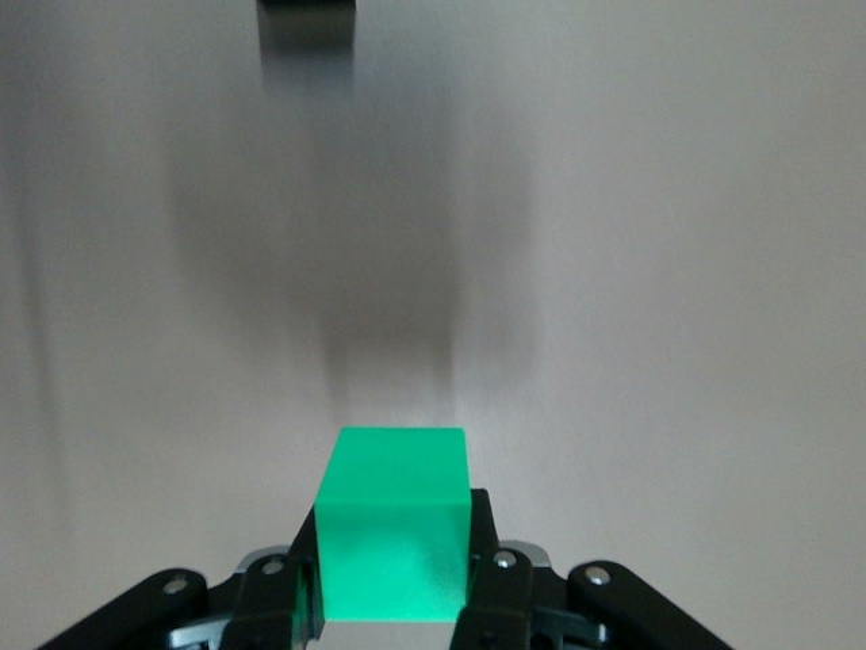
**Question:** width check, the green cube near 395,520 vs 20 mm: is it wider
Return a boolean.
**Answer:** True

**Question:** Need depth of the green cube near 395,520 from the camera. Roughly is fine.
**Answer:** About 0.12 m.

